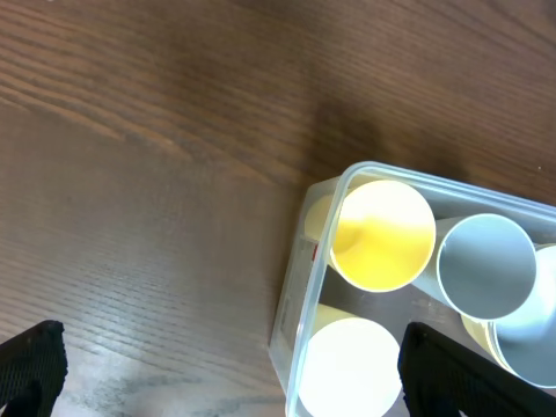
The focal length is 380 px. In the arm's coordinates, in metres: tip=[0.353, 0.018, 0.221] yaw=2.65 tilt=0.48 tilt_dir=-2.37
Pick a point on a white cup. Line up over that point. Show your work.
White cup: at (349, 387)
Where the gripper would land: (184, 247)
Offset right in the image ≈ 0.107 m
Offset up in the image ≈ -0.086 m
Image right, in the arm's axes = (cos(yaw), sin(yaw)) = (cos(2.65), sin(2.65)) = (-0.882, 0.472)
Image up, in the arm's axes = (-sin(yaw), cos(yaw)) = (-0.472, -0.882)
Move = offset right × image right + offset up × image up = 0.107 × (-0.882, 0.472) + (-0.086) × (-0.472, -0.882) = (-0.054, 0.126) m
Goal = tip + move = (0.353, 0.018) + (-0.054, 0.126) = (0.299, 0.144) m
Distance to move = √((-0.054)² + 0.126²) = 0.137 m
Lined up already (within 0.02 m)? 0.137 ≥ 0.02, so no
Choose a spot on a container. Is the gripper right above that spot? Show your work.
Container: at (553, 225)
Where the gripper would land: (184, 247)
Offset right in the image ≈ 0.262 m
Offset up in the image ≈ 0.025 m
Image right, in the arm's axes = (cos(yaw), sin(yaw)) = (cos(2.65), sin(2.65)) = (-0.882, 0.472)
Image up, in the arm's axes = (-sin(yaw), cos(yaw)) = (-0.472, -0.882)
Move = offset right × image right + offset up × image up = 0.262 × (-0.882, 0.472) + 0.025 × (-0.472, -0.882) = (-0.243, 0.102) m
Goal = tip + move = (0.353, 0.018) + (-0.243, 0.102) = (0.110, 0.120) m
Distance to move = √((-0.243)² + 0.102²) = 0.264 m
Lined up (within 0.02 m)? 0.264 ≥ 0.02, so no
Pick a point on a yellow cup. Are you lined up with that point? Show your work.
Yellow cup: at (385, 232)
Where the gripper would land: (184, 247)
Offset right in the image ≈ 0.158 m
Offset up in the image ≈ 0.016 m
Image right, in the arm's axes = (cos(yaw), sin(yaw)) = (cos(2.65), sin(2.65)) = (-0.882, 0.472)
Image up, in the arm's axes = (-sin(yaw), cos(yaw)) = (-0.472, -0.882)
Move = offset right × image right + offset up × image up = 0.158 × (-0.882, 0.472) + 0.016 × (-0.472, -0.882) = (-0.147, 0.060) m
Goal = tip + move = (0.353, 0.018) + (-0.147, 0.060) = (0.206, 0.078) m
Distance to move = √((-0.147)² + 0.060²) = 0.159 m
Lined up (within 0.02 m)? 0.159 ≥ 0.02, so no
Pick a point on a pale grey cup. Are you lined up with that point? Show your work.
Pale grey cup: at (477, 277)
Where the gripper would land: (184, 247)
Offset right in the image ≈ 0.229 m
Offset up in the image ≈ -0.018 m
Image right, in the arm's axes = (cos(yaw), sin(yaw)) = (cos(2.65), sin(2.65)) = (-0.882, 0.472)
Image up, in the arm's axes = (-sin(yaw), cos(yaw)) = (-0.472, -0.882)
Move = offset right × image right + offset up × image up = 0.229 × (-0.882, 0.472) + (-0.018) × (-0.472, -0.882) = (-0.193, 0.124) m
Goal = tip + move = (0.353, 0.018) + (-0.193, 0.124) = (0.160, 0.142) m
Distance to move = √((-0.193)² + 0.124²) = 0.229 m
Lined up (within 0.02 m)? 0.229 ≥ 0.02, so no
